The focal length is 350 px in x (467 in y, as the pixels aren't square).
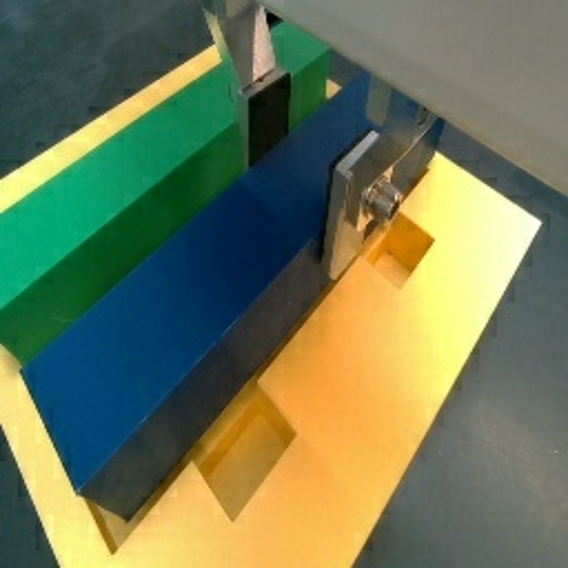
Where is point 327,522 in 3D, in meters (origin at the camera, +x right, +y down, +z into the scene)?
(0.017, 0.061, 0.118)

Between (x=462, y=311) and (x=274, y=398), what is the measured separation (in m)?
0.089

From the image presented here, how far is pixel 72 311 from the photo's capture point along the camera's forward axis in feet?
0.493

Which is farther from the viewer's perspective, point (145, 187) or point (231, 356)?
point (145, 187)

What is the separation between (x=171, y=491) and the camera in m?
0.123

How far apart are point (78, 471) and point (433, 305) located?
0.142 m

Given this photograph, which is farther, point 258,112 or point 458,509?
point 458,509

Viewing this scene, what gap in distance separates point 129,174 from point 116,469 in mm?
102

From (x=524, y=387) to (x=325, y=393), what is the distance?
0.441ft

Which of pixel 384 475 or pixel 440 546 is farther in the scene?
pixel 440 546

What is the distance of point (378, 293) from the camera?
0.159 m

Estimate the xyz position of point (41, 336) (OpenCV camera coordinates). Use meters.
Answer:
(-0.099, 0.016, 0.144)

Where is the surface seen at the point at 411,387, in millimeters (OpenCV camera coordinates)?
(54, 30, 140)

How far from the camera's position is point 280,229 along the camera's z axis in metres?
0.122

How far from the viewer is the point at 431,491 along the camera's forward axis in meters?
0.172

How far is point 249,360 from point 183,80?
0.573 ft

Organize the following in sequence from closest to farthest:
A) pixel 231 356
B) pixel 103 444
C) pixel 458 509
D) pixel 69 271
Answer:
1. pixel 103 444
2. pixel 231 356
3. pixel 69 271
4. pixel 458 509

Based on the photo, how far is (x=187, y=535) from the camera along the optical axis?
117 mm

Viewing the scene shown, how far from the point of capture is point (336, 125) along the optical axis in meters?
0.148

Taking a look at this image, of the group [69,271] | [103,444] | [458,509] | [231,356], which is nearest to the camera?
[103,444]

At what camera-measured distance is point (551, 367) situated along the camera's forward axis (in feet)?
0.657

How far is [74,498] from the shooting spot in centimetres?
12.3

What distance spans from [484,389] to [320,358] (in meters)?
0.113
